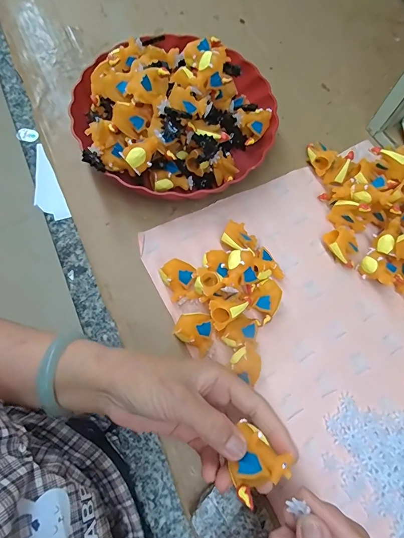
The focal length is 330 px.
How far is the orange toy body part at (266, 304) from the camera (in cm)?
34.8
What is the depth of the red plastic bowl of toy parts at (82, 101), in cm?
38.7
